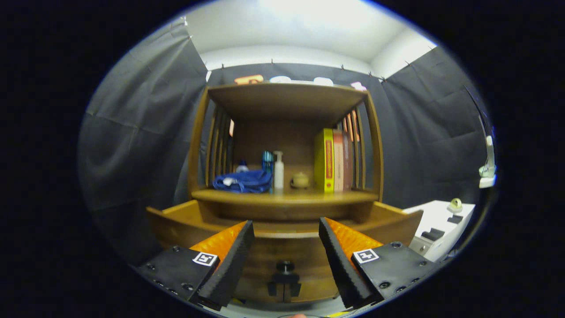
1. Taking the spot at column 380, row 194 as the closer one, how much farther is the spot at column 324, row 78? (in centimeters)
79.0 centimetres
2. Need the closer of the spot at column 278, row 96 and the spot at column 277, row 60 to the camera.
The spot at column 278, row 96
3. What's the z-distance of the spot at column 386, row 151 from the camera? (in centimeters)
105.2 centimetres
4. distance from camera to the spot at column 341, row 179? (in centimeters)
55.2 centimetres
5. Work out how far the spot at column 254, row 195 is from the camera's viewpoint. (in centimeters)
42.6 centimetres
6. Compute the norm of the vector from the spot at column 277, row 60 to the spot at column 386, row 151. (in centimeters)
156.5 centimetres
